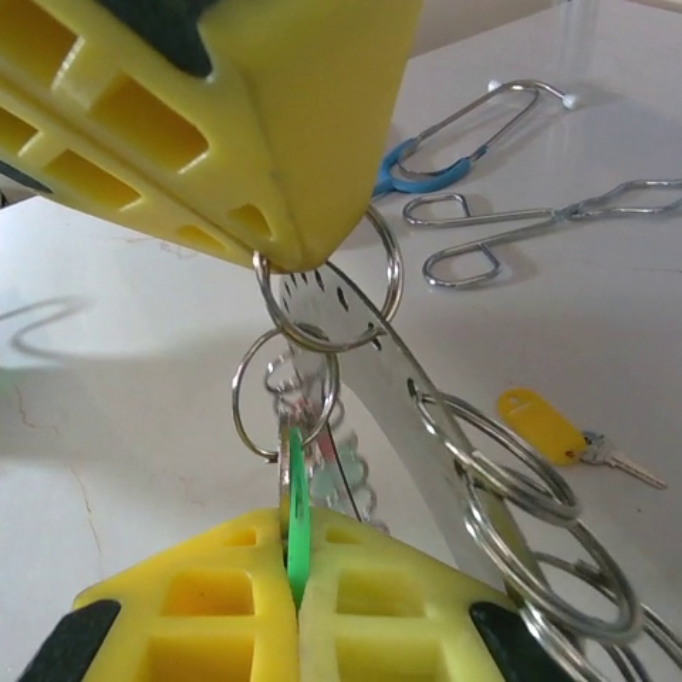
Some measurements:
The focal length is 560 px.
(1) Lateral offset direction of the yellow key at column 542, row 422 relative to the TCP: left or right? Answer in a sentence.
Solution: Relative to my fingers, the yellow key at column 542, row 422 is on my right.
(2) The yellow key at column 542, row 422: still ahead of the fingertips after they advance 0.3 m in the direction they face?
Solution: Nope.
(3) how far from the stethoscope at column 429, row 181 are the gripper tips right now
Reply in plain English.
Solution: Distance from the fingertips to the stethoscope at column 429, row 181: 0.377 m.
